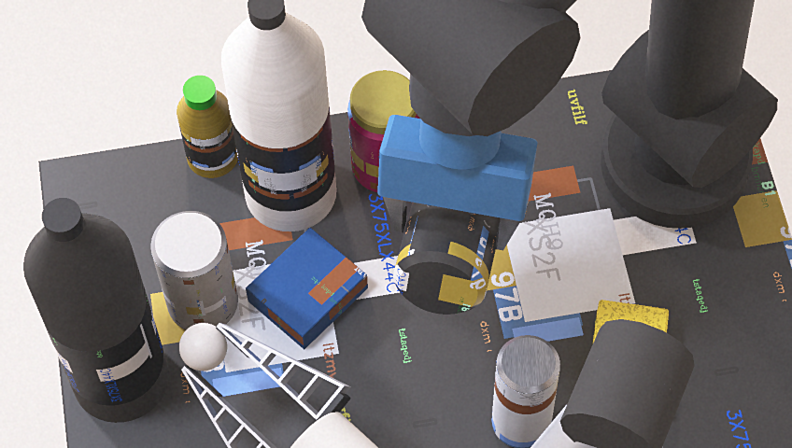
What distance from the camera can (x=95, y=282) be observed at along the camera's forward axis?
1446mm

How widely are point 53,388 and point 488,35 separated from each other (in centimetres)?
144.1

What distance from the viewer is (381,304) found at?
1712mm

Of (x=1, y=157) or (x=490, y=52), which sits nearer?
(x=490, y=52)

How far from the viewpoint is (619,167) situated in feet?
5.699

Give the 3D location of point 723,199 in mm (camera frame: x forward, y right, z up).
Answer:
(1721, 305, 23)

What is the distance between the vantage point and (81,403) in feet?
5.427

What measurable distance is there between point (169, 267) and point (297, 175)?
0.149 m

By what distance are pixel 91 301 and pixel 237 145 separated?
10.28 inches

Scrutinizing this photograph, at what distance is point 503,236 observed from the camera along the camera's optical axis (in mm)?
1480

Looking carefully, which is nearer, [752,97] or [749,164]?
[752,97]

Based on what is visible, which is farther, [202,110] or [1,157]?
[1,157]

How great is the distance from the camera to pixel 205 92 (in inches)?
66.21

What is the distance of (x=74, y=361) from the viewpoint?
155.0 centimetres

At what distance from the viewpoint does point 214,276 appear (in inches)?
63.51

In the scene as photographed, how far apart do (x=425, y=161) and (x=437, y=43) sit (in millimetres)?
148

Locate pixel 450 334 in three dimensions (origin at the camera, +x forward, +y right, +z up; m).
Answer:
(1.697, 0.050, -0.102)
